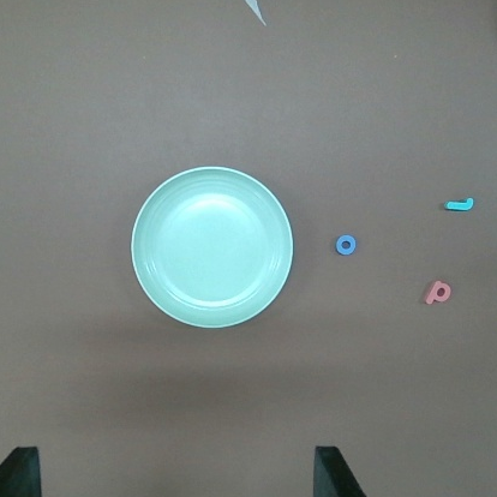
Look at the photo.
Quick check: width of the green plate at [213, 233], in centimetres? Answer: Best guess: 19.5 centimetres.
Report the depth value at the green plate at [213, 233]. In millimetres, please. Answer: Somewhere near 583 millimetres.
